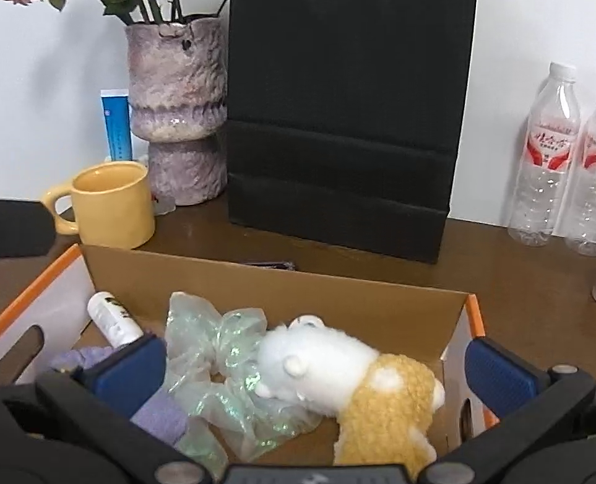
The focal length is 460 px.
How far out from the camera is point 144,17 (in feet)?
1.535

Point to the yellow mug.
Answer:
[112,205]

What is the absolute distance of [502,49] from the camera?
471mm

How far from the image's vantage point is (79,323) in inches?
14.65

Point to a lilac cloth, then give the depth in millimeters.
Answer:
(159,418), 250 millimeters

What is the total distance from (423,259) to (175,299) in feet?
0.896

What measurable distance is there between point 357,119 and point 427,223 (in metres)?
0.131

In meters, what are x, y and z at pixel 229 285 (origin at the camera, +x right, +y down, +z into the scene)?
(-0.054, 0.034, 0.360)

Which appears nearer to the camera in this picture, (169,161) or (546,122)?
(546,122)

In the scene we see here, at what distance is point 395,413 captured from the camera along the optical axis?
247 mm

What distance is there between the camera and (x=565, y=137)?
44.7cm

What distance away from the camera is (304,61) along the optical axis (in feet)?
1.441

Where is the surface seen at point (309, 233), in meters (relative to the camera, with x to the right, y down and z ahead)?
(0.013, -0.009, 0.528)

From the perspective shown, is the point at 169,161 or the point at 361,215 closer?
the point at 361,215

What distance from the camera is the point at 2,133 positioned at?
0.817 metres

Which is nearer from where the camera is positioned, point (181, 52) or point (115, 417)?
point (115, 417)

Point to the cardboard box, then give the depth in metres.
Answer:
(280, 279), 0.349 metres

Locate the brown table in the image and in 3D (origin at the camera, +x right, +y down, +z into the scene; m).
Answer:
(564, 341), at (0.249, 0.095, 0.373)

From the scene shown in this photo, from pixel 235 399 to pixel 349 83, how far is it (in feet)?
1.025

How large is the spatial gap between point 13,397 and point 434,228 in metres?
0.444

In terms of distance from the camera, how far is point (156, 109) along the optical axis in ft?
1.697

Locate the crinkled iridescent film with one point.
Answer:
(218, 371)

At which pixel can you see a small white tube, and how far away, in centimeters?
(114, 315), 35.7 centimeters
